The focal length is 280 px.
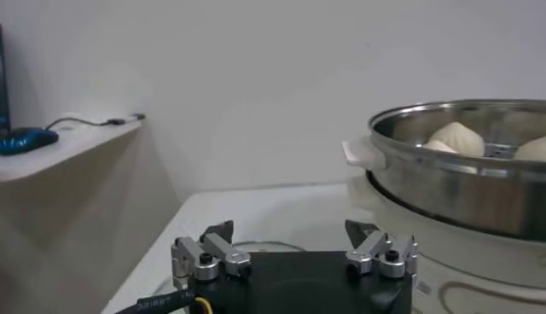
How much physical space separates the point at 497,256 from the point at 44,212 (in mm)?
1003

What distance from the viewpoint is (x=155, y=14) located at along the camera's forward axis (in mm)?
607

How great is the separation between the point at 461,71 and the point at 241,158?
53.5cm

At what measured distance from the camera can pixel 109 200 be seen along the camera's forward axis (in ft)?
2.487

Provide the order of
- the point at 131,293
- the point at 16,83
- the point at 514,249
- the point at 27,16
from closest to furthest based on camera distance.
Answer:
1. the point at 514,249
2. the point at 131,293
3. the point at 27,16
4. the point at 16,83

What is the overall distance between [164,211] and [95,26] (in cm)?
47.3

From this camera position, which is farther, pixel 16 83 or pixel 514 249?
pixel 16 83

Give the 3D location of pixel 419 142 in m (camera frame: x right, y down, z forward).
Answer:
(0.233, -0.027, 0.452)

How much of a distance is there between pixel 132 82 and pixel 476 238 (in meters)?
0.709

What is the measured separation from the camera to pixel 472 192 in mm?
251

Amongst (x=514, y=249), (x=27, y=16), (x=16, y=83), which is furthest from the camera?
(x=16, y=83)

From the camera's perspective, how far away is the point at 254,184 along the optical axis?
0.731 m

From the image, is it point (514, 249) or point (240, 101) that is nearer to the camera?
point (514, 249)

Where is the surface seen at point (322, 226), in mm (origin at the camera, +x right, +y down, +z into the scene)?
(91, 129, 543)

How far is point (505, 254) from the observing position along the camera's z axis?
0.256 meters

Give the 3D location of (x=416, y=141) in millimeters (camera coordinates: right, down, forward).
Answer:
(229, -30, 452)

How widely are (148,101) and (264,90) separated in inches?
11.11

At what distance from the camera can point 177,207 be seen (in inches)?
29.92

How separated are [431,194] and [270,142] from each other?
17.76 inches

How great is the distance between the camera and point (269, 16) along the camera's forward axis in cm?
59.7

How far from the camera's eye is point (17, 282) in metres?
0.868

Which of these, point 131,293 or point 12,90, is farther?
point 12,90

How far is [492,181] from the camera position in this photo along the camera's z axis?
239 mm
